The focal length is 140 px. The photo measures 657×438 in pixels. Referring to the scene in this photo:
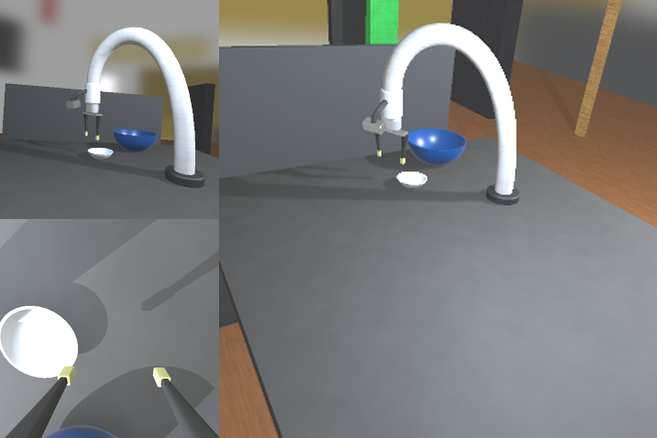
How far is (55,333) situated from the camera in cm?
16.3

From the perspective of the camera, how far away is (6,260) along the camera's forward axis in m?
0.143

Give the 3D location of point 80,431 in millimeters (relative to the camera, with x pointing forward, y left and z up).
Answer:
(172, 35, -127)

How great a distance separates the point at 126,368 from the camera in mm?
180

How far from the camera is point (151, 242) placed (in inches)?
5.30

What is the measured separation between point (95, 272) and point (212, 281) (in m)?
0.119

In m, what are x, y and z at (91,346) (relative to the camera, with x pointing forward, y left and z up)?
(0.171, 0.021, -0.022)

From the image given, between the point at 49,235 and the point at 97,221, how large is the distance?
45mm

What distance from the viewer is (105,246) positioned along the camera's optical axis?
0.136m

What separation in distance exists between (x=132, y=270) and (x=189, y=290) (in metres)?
0.064

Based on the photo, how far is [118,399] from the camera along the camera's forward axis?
0.198 m

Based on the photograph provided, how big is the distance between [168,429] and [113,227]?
276 mm

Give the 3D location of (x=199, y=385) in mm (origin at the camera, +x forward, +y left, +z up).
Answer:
(187, -122, -77)

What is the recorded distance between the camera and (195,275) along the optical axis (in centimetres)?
14.2

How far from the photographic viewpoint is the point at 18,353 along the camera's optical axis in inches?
6.38

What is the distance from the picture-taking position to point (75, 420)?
21.2cm

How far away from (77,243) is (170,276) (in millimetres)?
96

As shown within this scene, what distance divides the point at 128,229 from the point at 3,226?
0.372 ft
